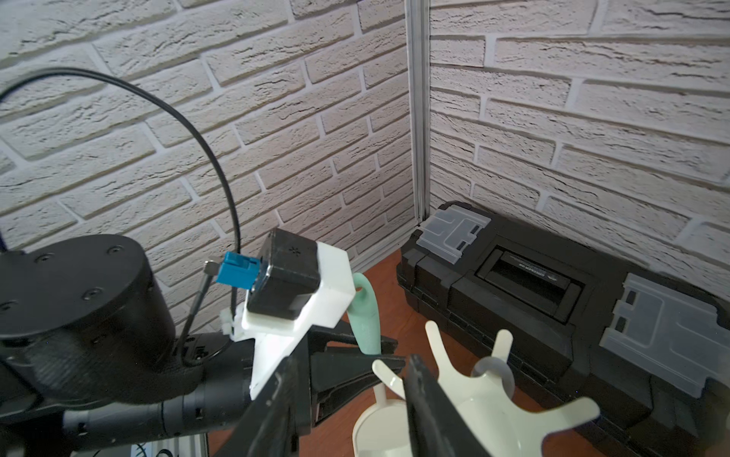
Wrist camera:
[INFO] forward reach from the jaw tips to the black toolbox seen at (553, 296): 23 centimeters
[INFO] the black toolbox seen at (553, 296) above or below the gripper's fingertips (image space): above
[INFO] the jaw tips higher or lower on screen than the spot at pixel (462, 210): lower
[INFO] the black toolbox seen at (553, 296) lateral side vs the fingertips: right
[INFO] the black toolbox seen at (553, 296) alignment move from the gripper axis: right by 29 centimeters / down by 16 centimeters
